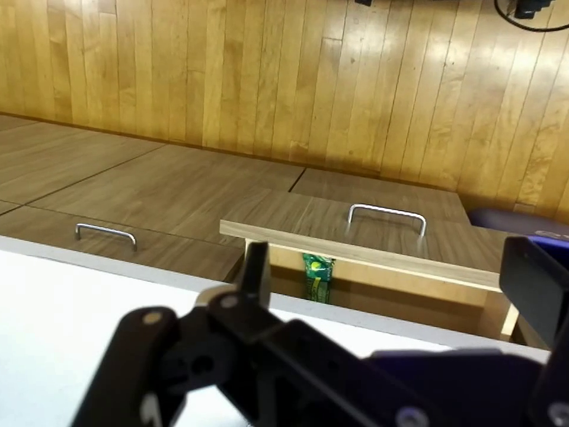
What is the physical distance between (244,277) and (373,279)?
54.8cm

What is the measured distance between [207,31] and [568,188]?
44.80 inches

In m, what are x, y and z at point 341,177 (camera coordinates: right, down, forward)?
(0.161, -0.101, 1.210)

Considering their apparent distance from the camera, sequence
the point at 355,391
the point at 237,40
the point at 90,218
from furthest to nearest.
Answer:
1. the point at 237,40
2. the point at 90,218
3. the point at 355,391

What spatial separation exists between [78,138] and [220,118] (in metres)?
0.431

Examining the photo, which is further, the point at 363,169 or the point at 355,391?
the point at 363,169

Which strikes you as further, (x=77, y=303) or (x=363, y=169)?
(x=363, y=169)

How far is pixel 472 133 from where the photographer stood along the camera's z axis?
1.224 m

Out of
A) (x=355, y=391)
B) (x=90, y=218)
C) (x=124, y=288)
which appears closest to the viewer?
(x=355, y=391)

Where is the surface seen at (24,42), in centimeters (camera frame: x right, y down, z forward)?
(-84.0, -55.4, 144.7)

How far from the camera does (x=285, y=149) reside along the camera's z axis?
136.1 centimetres

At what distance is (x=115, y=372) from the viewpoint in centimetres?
9.2

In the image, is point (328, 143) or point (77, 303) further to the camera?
point (328, 143)

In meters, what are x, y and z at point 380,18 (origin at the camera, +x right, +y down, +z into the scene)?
(0.266, -0.538, 1.186)

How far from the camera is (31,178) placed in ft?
3.221

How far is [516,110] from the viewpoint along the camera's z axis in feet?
3.865

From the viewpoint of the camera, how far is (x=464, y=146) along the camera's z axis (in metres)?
1.239

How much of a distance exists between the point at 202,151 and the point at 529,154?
0.957 meters

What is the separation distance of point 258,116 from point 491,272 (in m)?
0.956

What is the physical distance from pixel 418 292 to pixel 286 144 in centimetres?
81.1

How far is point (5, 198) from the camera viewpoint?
0.867 metres

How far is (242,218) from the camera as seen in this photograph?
0.613 m

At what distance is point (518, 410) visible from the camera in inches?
3.14
